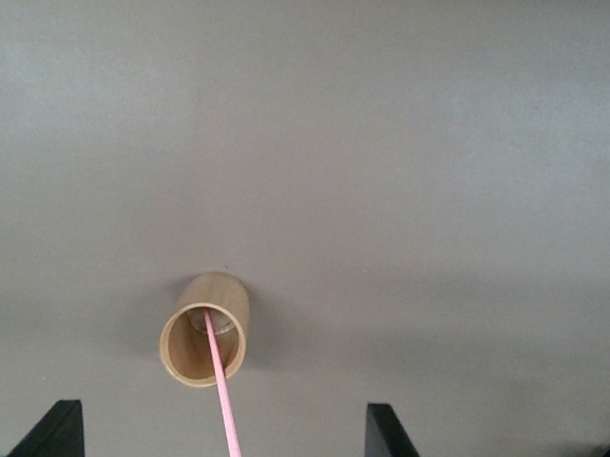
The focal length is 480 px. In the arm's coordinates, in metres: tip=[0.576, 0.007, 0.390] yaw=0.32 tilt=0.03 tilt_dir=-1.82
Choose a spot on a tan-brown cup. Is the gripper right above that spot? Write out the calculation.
Tan-brown cup: pixel (215, 291)
Spot straight below the gripper: (253, 243)
Offset right in the picture ≈ -0.037 m
Offset up in the picture ≈ -0.037 m
Picture right, in the arm's axes = (cos(yaw), sin(yaw)) = (cos(0.32), sin(0.32)) = (0.949, 0.315)
Picture up, in the arm's axes = (-sin(yaw), cos(yaw)) = (-0.315, 0.949)
Move = offset right * picture right + offset up * picture up = -0.037 * (0.949, 0.315) + (-0.037) * (-0.315, 0.949) = (-0.023, -0.047) m
New position = tip + move = (0.576, 0.007) + (-0.023, -0.047) = (0.553, -0.040) m
Length of the move = sqrt((-0.023)^2 + (-0.047)^2) = 0.052 m
Lined up (within 0.02 m)? 0.052 >= 0.02, so no
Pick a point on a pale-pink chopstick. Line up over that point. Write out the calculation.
Pale-pink chopstick: pixel (235, 452)
Spot straight below the gripper: (253, 243)
Offset right in the picture ≈ -0.012 m
Offset up in the picture ≈ -0.136 m
Picture right, in the arm's axes = (cos(yaw), sin(yaw)) = (cos(0.32), sin(0.32)) = (0.949, 0.315)
Picture up, in the arm's axes = (-sin(yaw), cos(yaw)) = (-0.315, 0.949)
Move = offset right * picture right + offset up * picture up = -0.012 * (0.949, 0.315) + (-0.136) * (-0.315, 0.949) = (0.031, -0.133) m
New position = tip + move = (0.576, 0.007) + (0.031, -0.133) = (0.607, -0.126) m
Length of the move = sqrt(0.031^2 + (-0.133)^2) = 0.137 m
Lined up already (within 0.02 m)? 0.137 >= 0.02, so no
